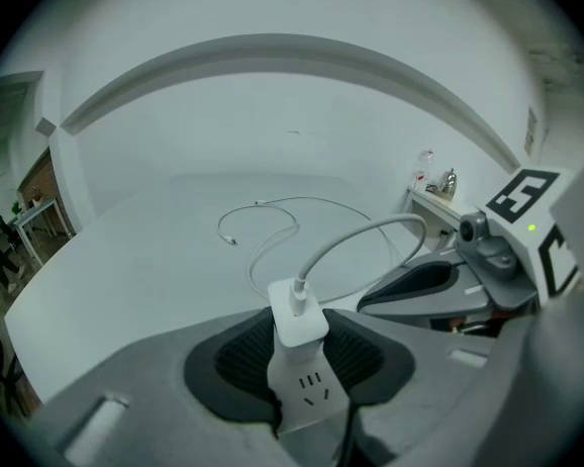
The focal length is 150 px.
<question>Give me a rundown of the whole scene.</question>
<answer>A gripper with black pads is holding a white power strip that has a white charger and cable plugged into it. Behind it is a white table with white cables lying loosely across it, against a plain white wall. Another gripper with a black-and-white marker is on the right, and part of another room shows at the far left.</answer>
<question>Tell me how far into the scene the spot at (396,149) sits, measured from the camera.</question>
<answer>810 millimeters</answer>
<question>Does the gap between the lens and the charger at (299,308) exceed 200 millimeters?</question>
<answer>Nope</answer>
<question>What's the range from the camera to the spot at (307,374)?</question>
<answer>109 millimeters</answer>
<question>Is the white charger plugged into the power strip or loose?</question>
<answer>Plugged in</answer>
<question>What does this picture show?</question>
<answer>A wide-angle view of a gripper holding a white power strip with a charger in it, over a white table with loose cables and a second gripper on the right.</answer>
